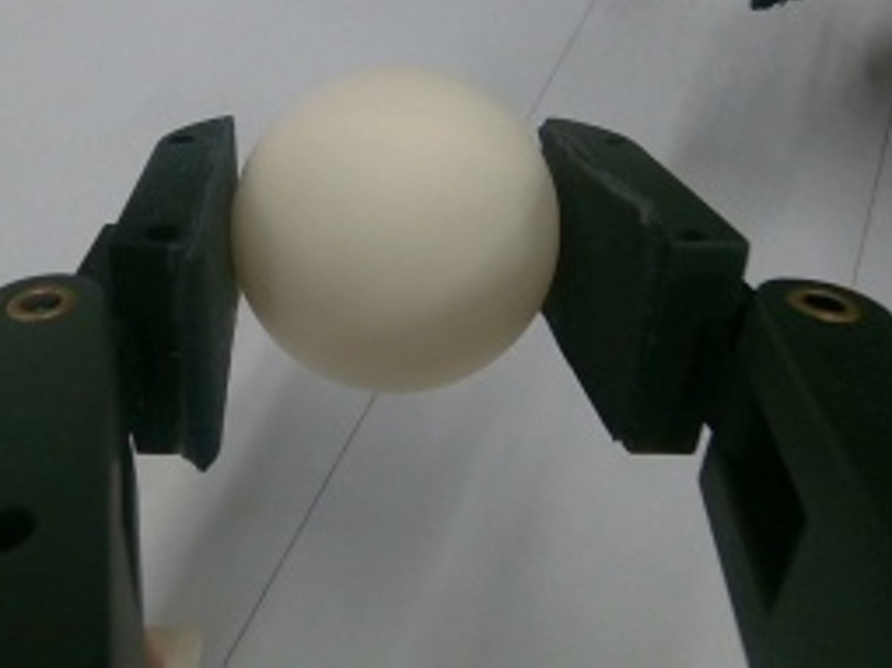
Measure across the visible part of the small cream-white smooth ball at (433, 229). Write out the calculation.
Actual size ≈ 4.2 cm
Edge pixels: (236, 229), (557, 229)
Size in the image = 557 - 236 = 321 px
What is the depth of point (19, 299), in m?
0.076
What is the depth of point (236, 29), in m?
0.190
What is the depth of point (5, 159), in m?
0.161
